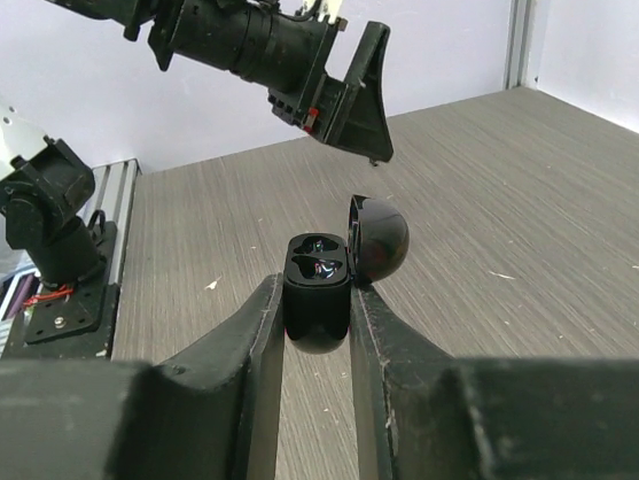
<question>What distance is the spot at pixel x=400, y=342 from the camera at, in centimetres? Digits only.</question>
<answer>9</answer>
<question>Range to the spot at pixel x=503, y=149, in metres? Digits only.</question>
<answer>0.63</answer>
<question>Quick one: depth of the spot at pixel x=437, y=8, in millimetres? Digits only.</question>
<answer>755</answer>
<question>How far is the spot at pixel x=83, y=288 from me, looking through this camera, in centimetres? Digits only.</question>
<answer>49</answer>
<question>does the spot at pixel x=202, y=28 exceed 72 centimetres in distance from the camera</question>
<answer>no</answer>
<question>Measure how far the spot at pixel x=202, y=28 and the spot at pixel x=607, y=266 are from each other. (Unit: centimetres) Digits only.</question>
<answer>41</answer>
